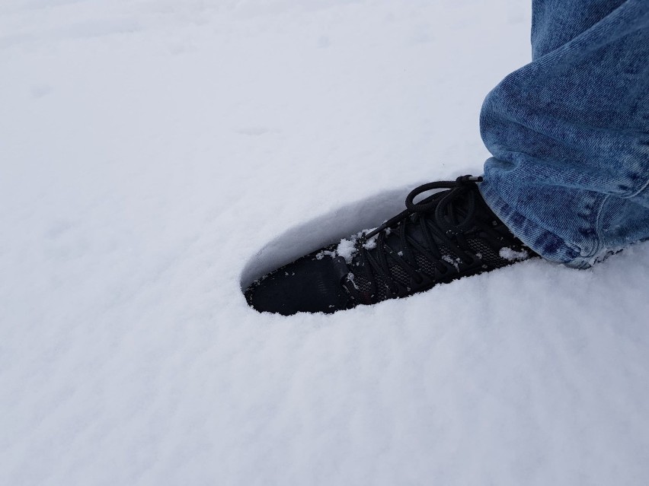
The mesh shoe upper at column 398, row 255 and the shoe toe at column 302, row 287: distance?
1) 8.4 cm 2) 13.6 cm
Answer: 1)
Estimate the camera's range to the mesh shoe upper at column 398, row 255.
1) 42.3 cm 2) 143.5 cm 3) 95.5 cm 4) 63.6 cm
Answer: 1)
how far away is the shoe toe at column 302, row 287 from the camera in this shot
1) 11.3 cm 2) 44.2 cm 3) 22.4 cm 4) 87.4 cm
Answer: 2)
